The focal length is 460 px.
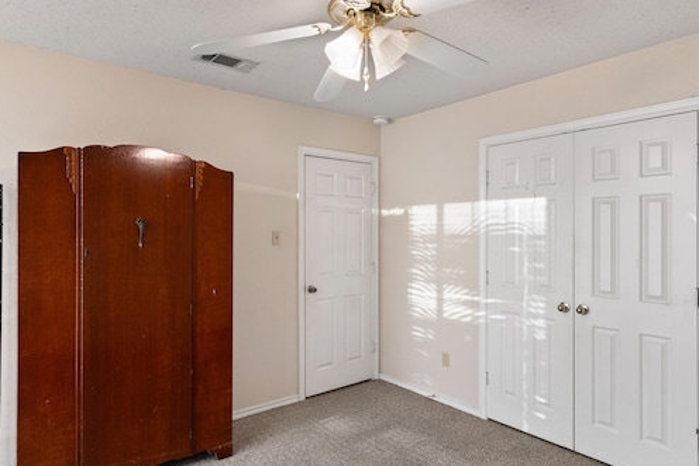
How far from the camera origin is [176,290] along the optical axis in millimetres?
2521

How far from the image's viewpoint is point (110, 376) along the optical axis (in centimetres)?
230

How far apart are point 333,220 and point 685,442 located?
2.70m

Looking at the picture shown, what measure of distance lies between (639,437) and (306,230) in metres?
2.56

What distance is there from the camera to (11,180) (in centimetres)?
246

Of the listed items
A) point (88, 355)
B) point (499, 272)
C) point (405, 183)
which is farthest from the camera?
point (405, 183)

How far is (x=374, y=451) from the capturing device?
9.26ft

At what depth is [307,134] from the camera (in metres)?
3.73

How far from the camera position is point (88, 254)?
7.35ft

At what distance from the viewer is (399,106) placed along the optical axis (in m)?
3.66

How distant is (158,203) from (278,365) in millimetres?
1674

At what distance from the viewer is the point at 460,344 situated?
3.56 metres

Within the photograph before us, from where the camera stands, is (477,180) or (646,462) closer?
(646,462)

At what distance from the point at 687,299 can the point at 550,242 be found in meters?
0.79

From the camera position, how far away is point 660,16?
7.22 feet

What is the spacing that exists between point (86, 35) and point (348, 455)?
278 cm

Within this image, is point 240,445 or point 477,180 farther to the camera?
point 477,180

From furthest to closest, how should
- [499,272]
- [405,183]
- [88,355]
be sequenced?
1. [405,183]
2. [499,272]
3. [88,355]

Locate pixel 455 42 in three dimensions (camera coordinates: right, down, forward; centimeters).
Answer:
(56, -101, 247)

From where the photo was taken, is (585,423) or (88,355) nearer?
(88,355)

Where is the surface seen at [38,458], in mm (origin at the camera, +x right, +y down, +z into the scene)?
(-1482, 1074, 2121)

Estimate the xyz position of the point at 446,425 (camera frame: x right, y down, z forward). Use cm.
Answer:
(68, 136, 321)

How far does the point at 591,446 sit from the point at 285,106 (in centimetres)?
313
